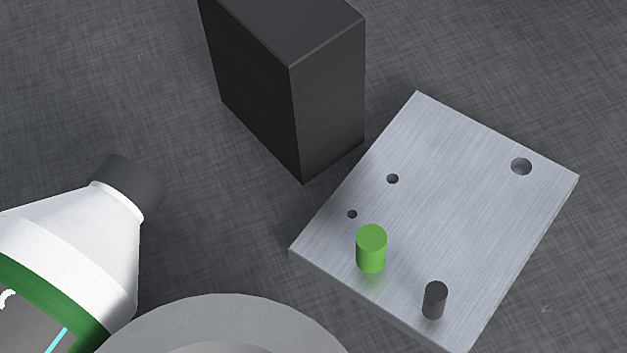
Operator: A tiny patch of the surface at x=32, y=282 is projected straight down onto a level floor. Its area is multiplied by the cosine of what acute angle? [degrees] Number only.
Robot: 21
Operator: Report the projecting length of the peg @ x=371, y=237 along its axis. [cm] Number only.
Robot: 2
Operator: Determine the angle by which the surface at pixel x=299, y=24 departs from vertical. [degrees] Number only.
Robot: 90
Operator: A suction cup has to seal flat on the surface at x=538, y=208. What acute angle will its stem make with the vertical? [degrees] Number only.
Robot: 0
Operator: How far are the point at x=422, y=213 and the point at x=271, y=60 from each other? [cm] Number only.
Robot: 10
